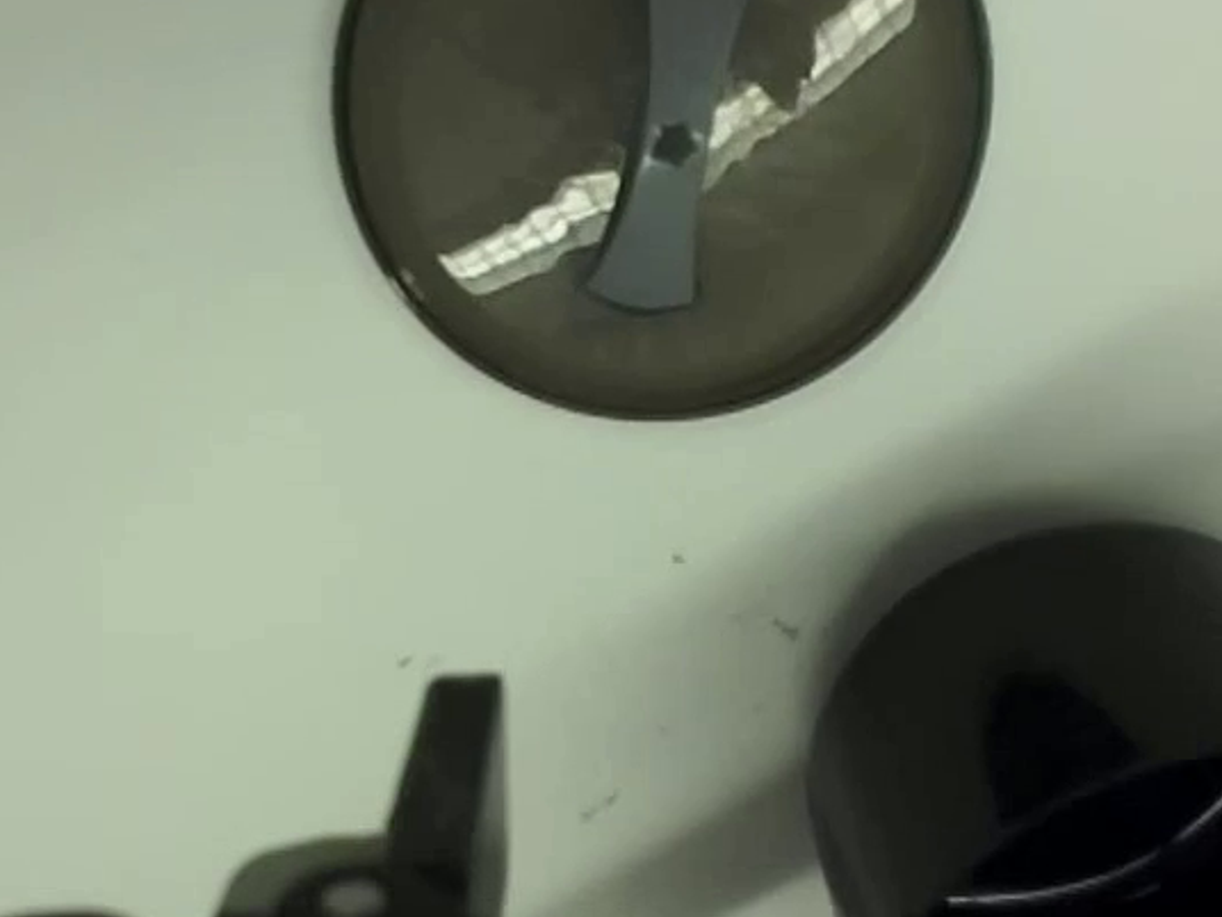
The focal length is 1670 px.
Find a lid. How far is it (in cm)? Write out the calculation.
Position in the image: (660, 35)
Endpoints: (338, 88), (986, 88)
Size in pixels = 986 - 338 = 648 px
Physical size ≈ 11.2 cm
Depth = focal length × physical size / size in pixels = 1670 × 11.2 / 648 = 28.9 cm
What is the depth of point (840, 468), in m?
0.326
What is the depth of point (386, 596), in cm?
33.3
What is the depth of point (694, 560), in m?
0.334
